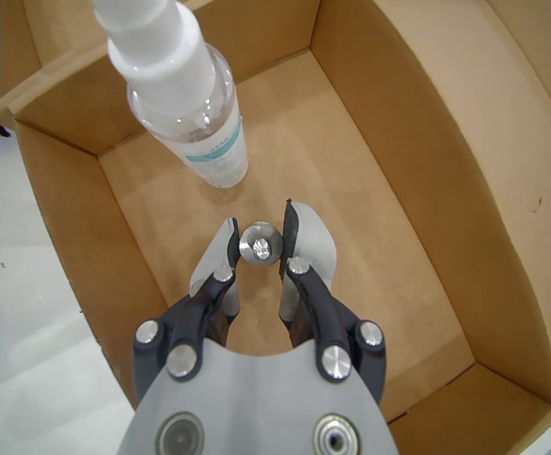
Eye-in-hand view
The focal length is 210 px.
Are the camera and point (172, 269) separated by more than 9.3 inches?
Answer:
no
Find the depth of the cardboard box located at (431, 180). (in inches) Digits only.
Answer:
5.1
how far the cardboard box located at (431, 180) from point (103, 417)
(in inches) Digits only.
Answer:
12.4
which of point (76, 97) and point (103, 417) does the camera see from farther away
Answer:
point (103, 417)
Please tell me whether point (148, 170) or point (403, 32) is farther from the camera.
Answer:
point (148, 170)
What distance separates point (425, 269) from the camera, in inches? Digits only.
Answer:
6.4
what is distance of point (64, 129) to the camera
(in inches) Digits only.
Answer:
5.0
